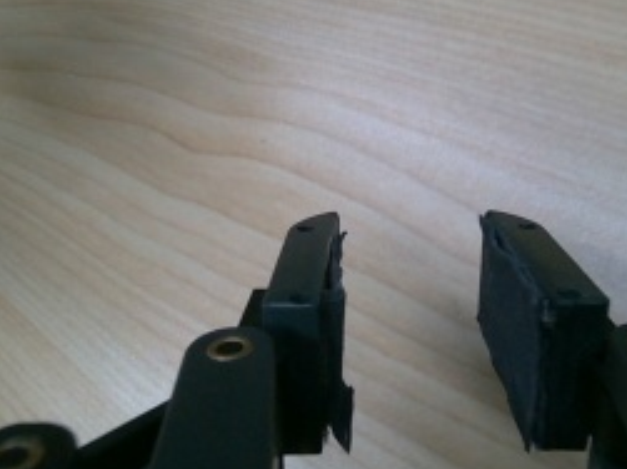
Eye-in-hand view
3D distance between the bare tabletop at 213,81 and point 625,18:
12.5 centimeters
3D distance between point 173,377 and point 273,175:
6.1 centimeters
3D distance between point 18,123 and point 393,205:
14.9 centimeters
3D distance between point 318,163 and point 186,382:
10.0 centimeters
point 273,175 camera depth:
15.9 centimeters
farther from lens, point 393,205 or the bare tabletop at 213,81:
the bare tabletop at 213,81
